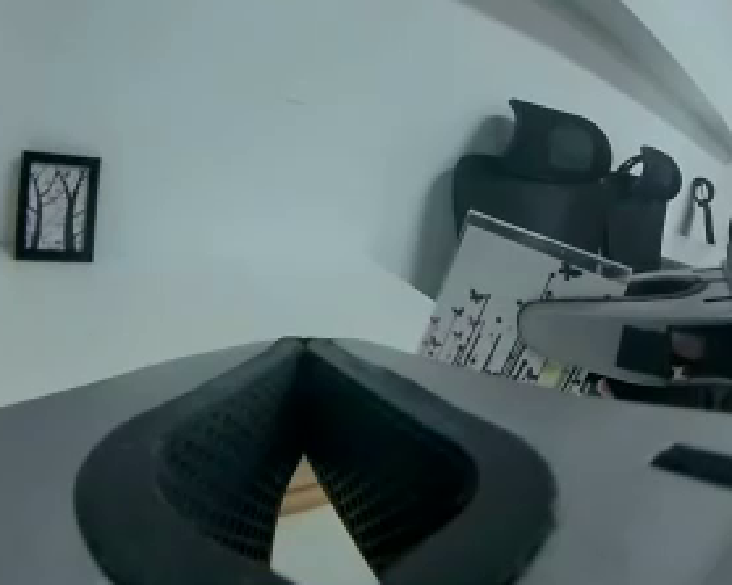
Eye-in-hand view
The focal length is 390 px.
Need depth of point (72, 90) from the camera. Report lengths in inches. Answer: 15.6 in.
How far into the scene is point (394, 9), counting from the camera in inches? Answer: 23.9 in.
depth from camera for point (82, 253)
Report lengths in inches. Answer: 19.1 in.
